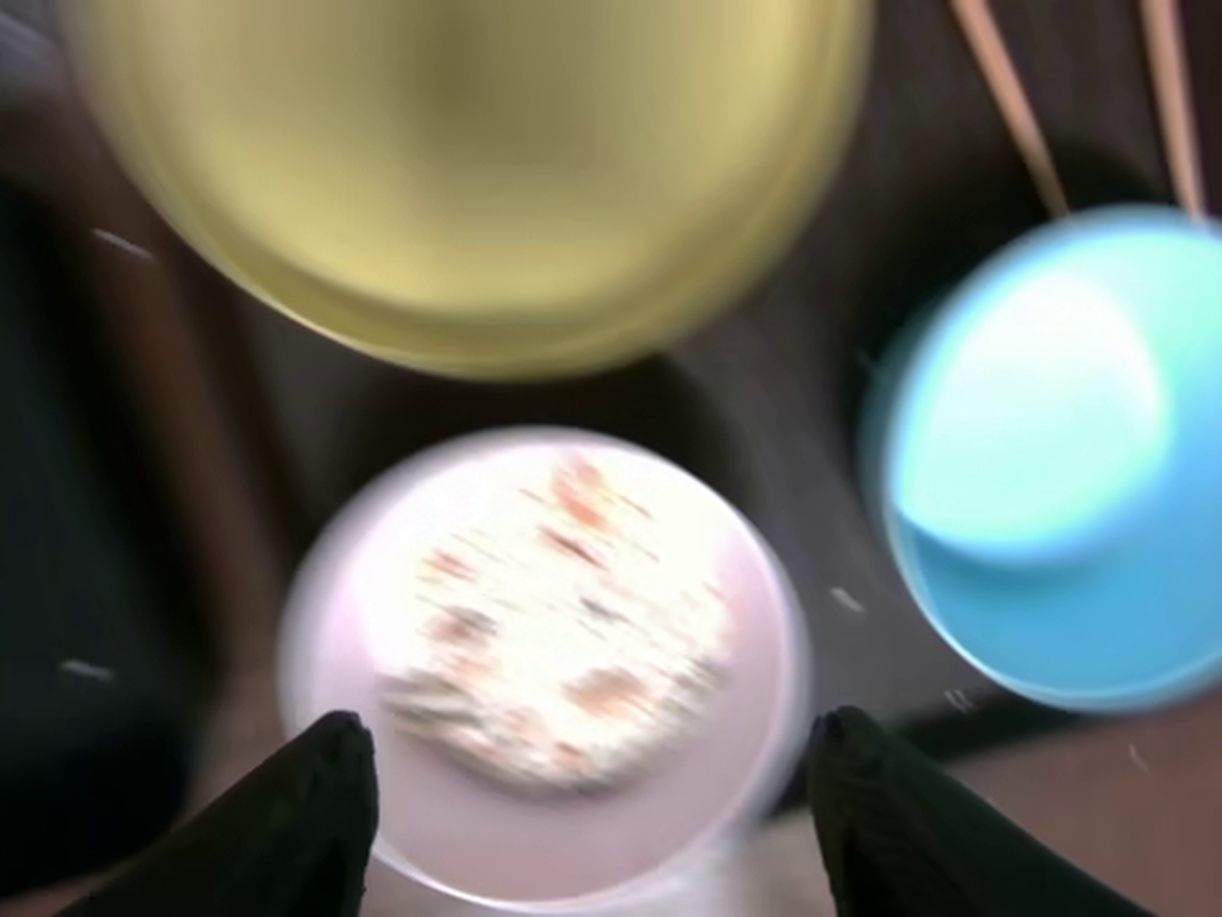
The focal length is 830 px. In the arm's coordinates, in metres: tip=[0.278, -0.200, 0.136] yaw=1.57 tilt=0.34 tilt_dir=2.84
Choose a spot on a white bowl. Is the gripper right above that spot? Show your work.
White bowl: pixel (556, 612)
Going straight down, the gripper lands at: (531, 523)
Offset right in the image ≈ 0.007 m
Offset up in the image ≈ -0.025 m
Image right, in the arm's axes = (cos(yaw), sin(yaw)) = (cos(1.57), sin(1.57)) = (0.001, 1.000)
Image up, in the arm's axes = (-sin(yaw), cos(yaw)) = (-1.000, 0.001)
Move = offset right × image right + offset up × image up = 0.007 × (0.001, 1.000) + (-0.025) × (-1.000, 0.001) = (0.025, 0.007) m
New position = tip + move = (0.278, -0.200) + (0.025, 0.007) = (0.303, -0.193) m
Length of the move = √(0.025² + 0.007²) = 0.026 m
Lined up (within 0.02 m)? 0.026 ≥ 0.02, so no
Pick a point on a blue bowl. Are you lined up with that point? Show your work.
Blue bowl: pixel (1111, 459)
Going straight down, the gripper lands at: (531, 523)
Offset right in the image ≈ 0.172 m
Offset up in the image ≈ 0.015 m
Image right, in the arm's axes = (cos(yaw), sin(yaw)) = (cos(1.57), sin(1.57)) = (0.001, 1.000)
Image up, in the arm's axes = (-sin(yaw), cos(yaw)) = (-1.000, 0.001)
Move = offset right × image right + offset up × image up = 0.172 × (0.001, 1.000) + 0.015 × (-1.000, 0.001) = (-0.015, 0.172) m
New position = tip + move = (0.278, -0.200) + (-0.015, 0.172) = (0.263, -0.028) m
Length of the move = √((-0.015)² + 0.172²) = 0.173 m
Lined up (within 0.02 m)? 0.173 ≥ 0.02, so no
